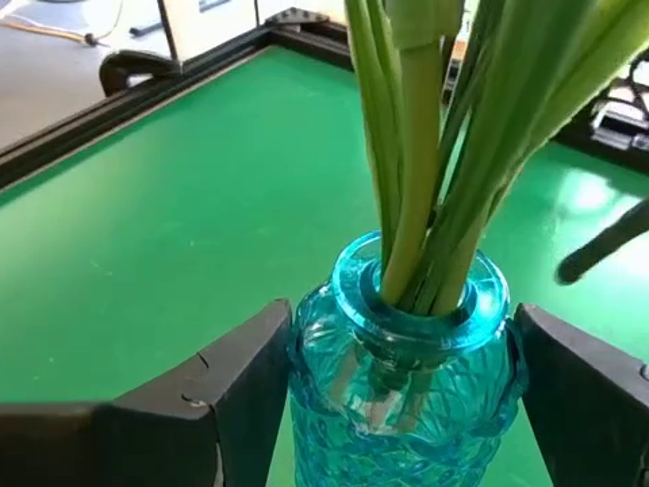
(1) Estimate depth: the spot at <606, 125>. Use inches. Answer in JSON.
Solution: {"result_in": 16.9}
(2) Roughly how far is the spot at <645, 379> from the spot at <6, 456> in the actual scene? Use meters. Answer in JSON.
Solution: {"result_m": 0.080}
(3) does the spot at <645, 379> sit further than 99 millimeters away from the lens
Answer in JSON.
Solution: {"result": false}
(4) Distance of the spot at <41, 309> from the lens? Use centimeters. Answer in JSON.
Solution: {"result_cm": 28.6}
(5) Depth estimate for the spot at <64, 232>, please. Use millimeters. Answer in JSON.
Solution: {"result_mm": 332}
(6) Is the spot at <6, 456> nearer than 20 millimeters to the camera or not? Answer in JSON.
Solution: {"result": false}
